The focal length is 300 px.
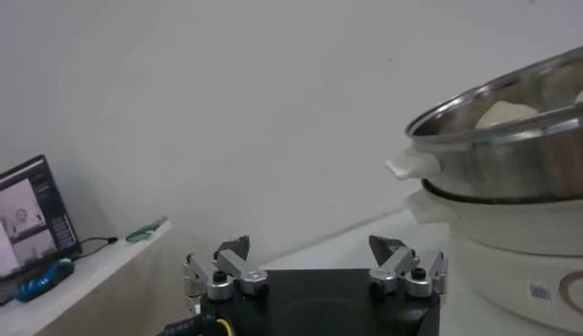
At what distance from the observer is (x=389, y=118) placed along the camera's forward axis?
0.663 m

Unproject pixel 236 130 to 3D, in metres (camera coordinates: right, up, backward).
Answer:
(-0.135, 0.094, -0.698)

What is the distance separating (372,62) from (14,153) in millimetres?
913

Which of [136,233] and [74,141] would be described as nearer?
[136,233]

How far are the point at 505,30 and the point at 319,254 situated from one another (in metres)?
0.603

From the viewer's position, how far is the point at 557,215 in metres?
0.242

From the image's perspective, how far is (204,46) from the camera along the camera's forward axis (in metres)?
0.668

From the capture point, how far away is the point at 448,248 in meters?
0.487

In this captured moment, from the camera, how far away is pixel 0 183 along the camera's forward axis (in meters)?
0.705

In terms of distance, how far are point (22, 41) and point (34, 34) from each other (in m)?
0.036

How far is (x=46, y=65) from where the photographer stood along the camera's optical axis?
70.8 cm

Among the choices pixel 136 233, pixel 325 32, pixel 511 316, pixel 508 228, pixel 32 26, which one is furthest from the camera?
pixel 32 26

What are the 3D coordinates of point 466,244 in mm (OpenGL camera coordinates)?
(197, -84, -340)

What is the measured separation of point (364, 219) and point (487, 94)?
1.228ft

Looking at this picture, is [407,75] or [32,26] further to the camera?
[32,26]

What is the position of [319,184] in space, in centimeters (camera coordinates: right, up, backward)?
(5.9, -3.3, -70.7)

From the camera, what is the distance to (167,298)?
2.620 ft

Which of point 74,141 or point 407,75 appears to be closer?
point 407,75

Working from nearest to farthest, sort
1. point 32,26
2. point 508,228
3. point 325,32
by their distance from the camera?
point 508,228 < point 325,32 < point 32,26

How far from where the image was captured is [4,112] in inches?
29.13

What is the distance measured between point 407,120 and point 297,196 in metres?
0.304

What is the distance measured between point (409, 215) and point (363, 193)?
0.112 m

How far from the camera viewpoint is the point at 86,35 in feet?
2.253
